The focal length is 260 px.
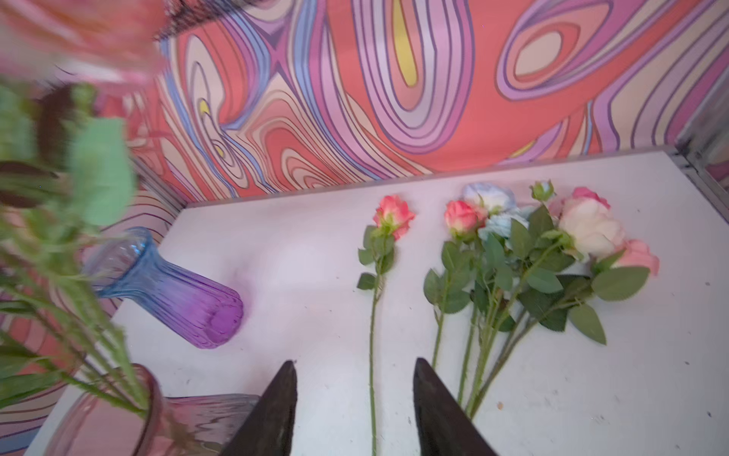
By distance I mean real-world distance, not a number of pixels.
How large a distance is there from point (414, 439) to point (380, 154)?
47.7cm

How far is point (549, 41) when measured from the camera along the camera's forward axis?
1.258 ft

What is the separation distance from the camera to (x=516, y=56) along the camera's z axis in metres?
0.404

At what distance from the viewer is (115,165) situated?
11.2 cm

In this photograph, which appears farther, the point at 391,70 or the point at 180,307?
the point at 391,70

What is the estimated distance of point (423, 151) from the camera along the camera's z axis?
1.813 ft

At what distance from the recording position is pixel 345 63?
1.493 ft

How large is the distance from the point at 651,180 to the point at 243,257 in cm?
76.2

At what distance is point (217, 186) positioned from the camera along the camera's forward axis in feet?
2.443

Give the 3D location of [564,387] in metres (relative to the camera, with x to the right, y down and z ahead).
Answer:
(0.251, 0.175, 0.298)

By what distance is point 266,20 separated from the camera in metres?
0.428

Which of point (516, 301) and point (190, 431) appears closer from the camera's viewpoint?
point (190, 431)

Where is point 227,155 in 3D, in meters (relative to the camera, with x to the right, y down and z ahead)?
(-0.313, -0.173, 0.657)

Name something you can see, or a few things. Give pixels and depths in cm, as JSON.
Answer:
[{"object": "loose coral rose", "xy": [392, 217], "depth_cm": 47.3}]

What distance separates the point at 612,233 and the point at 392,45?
1.320ft

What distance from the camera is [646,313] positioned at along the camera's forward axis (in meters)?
0.315

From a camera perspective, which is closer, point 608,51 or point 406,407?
point 406,407
